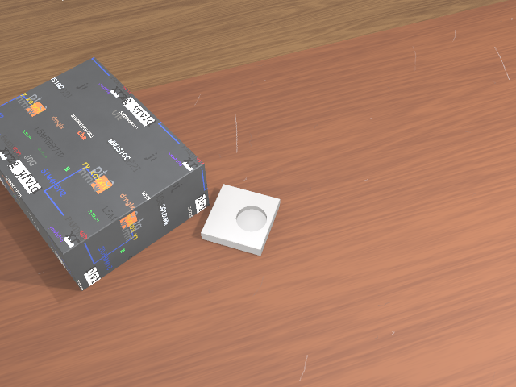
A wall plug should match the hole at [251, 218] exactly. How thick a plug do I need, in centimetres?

3.5cm

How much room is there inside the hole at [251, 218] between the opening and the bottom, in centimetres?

0.7cm

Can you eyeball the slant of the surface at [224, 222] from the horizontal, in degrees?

0°

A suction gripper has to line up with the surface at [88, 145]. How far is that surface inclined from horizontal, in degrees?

0°

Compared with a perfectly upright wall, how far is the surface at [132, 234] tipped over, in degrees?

0°

